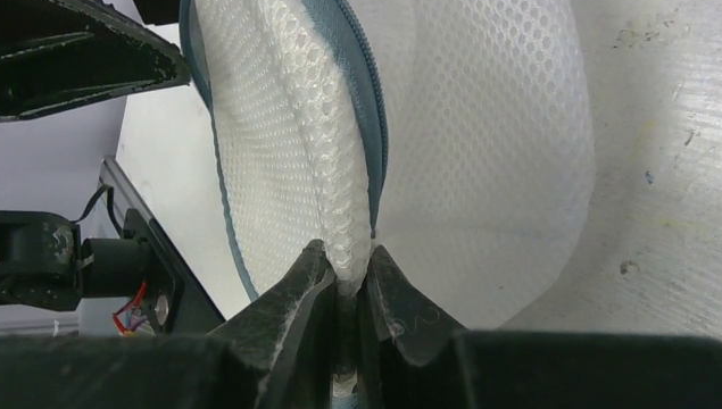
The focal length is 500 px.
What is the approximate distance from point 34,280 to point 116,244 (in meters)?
0.085

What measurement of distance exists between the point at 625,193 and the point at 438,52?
83mm

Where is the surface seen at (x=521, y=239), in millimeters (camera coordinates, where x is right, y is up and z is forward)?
(57, -12, 175)

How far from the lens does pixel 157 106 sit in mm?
586

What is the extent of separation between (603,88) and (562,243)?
2.32 inches

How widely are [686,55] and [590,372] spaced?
6.59 inches

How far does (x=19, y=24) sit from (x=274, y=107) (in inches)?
4.24

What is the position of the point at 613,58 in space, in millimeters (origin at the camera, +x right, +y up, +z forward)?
(92, 53, 178)

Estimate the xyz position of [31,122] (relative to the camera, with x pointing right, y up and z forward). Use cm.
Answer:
(-46.3, 11.6, 67.8)

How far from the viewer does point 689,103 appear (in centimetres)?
15.8

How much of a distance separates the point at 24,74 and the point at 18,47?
0.42 inches

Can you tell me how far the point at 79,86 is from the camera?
0.620 feet

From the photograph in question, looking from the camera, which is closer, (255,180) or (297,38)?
(297,38)

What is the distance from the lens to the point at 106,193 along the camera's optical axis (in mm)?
712

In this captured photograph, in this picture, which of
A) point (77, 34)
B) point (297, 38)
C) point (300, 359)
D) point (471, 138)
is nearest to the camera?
point (300, 359)

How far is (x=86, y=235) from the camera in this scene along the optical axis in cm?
77.7

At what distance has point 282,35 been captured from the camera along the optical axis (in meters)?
0.116

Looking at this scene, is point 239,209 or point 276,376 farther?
point 239,209

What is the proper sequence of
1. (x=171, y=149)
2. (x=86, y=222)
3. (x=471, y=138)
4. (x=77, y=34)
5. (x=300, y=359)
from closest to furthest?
(x=300, y=359) < (x=471, y=138) < (x=77, y=34) < (x=171, y=149) < (x=86, y=222)

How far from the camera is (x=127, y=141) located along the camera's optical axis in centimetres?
67.8

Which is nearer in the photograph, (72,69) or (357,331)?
(357,331)

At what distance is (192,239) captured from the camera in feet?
1.526

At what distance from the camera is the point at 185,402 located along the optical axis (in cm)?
3.4
